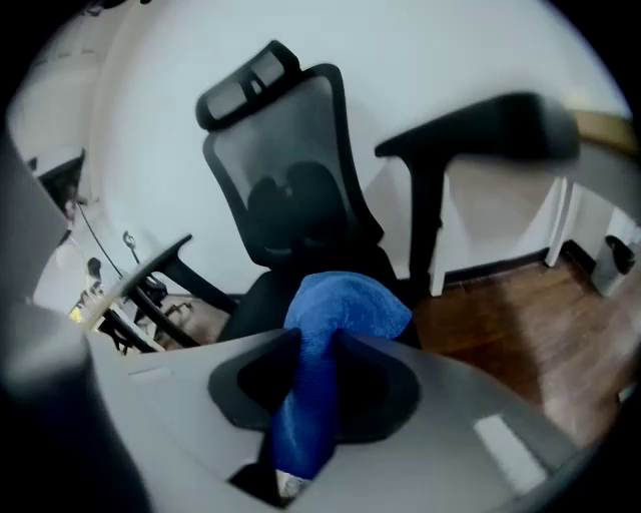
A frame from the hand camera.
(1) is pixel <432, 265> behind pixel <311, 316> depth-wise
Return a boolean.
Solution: true
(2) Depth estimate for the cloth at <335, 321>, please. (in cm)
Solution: 9.7 centimetres
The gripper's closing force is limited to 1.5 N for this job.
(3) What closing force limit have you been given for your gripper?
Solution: 1.5 N
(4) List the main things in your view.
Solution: I can see an office chair, a blue cloth, dark gripper fingers, a grey surface, a pale wall, a brown floor and a bin.
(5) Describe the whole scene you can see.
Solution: A black office chair stands against a pale wall, seen through a wide, rounded lens. In front of it is a light grey surface, with a blue item held between two dark gripper fingers. There is brown flooring and a bin on the right, and some clutter with cables on the left.
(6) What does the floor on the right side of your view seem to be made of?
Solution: Brown wood or wood-look planks.
